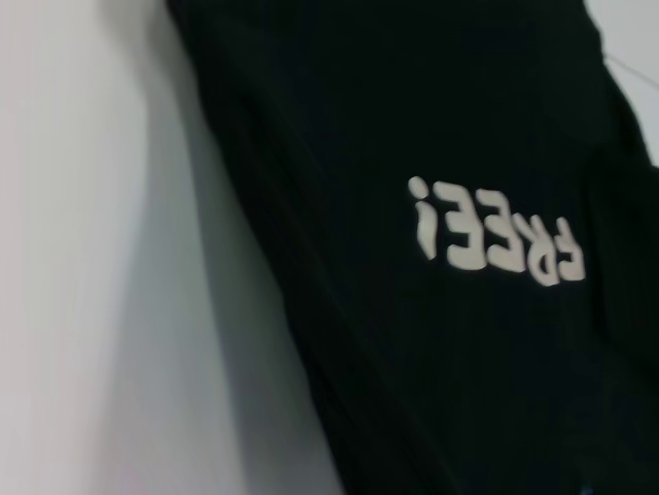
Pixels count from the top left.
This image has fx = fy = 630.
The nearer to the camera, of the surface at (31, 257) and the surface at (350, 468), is the surface at (31, 257).
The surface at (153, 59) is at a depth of 26.6 cm.
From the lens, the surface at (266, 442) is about 23.4 cm away.
